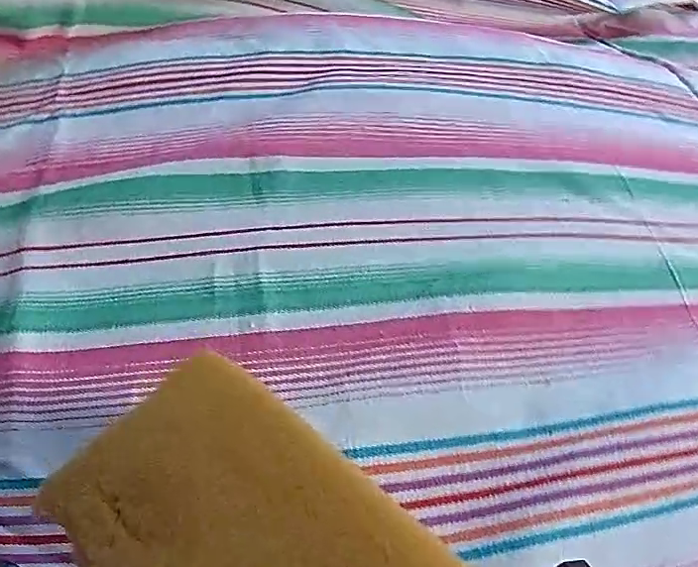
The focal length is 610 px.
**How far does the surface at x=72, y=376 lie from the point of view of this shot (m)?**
~0.154 m

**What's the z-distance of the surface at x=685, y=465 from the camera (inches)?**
~6.4 in

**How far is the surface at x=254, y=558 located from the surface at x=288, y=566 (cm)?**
~0.6 cm

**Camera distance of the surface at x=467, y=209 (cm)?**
~21.1 cm

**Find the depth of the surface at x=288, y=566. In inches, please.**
~3.4 in

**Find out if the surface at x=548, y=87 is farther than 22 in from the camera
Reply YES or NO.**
NO

